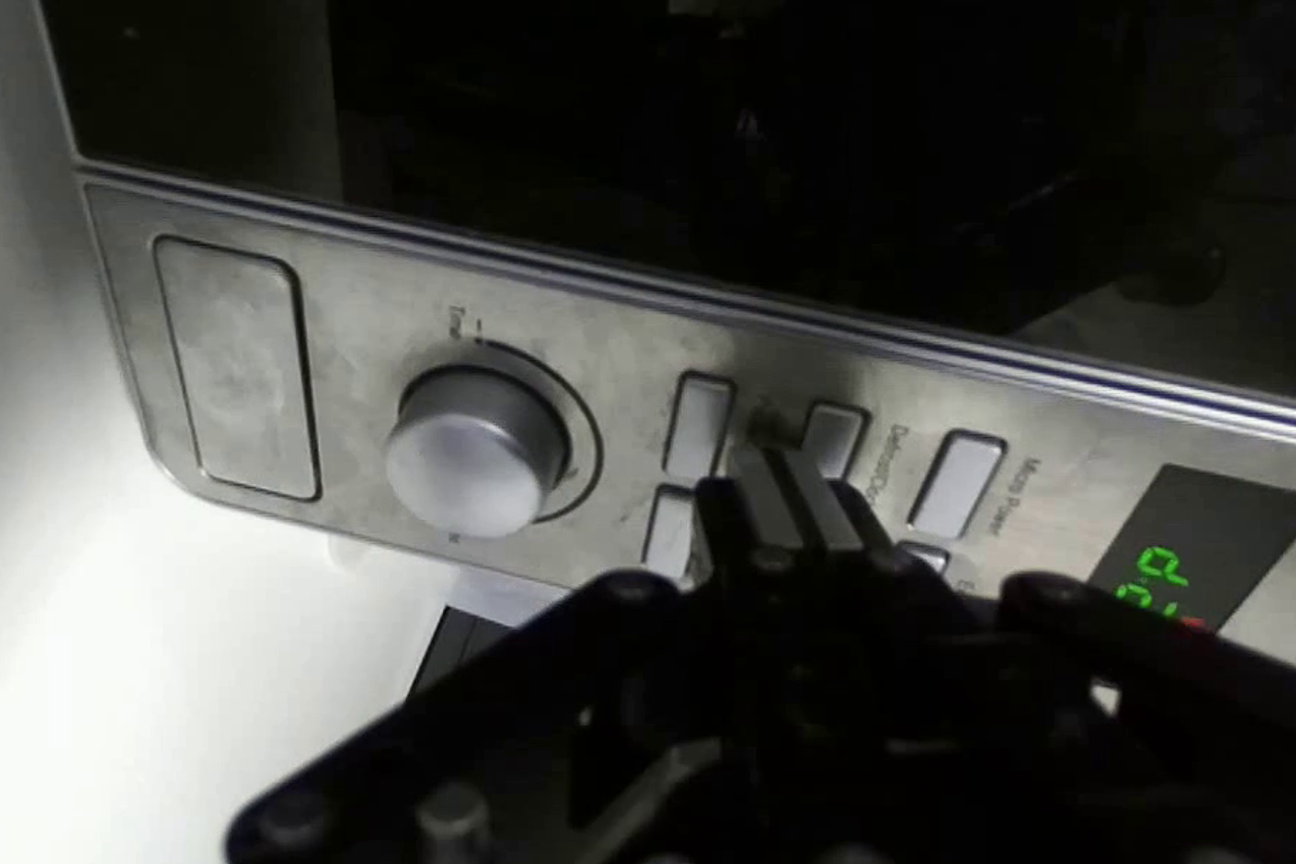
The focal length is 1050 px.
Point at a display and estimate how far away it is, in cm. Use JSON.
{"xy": [1209, 531], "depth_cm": 16.7}
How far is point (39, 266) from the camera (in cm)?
19.6
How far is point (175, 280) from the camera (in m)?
0.186
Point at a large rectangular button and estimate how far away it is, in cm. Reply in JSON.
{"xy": [232, 292], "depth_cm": 18.5}
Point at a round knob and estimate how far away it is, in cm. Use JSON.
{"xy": [479, 432], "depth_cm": 17.8}
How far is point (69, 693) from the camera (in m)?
0.239
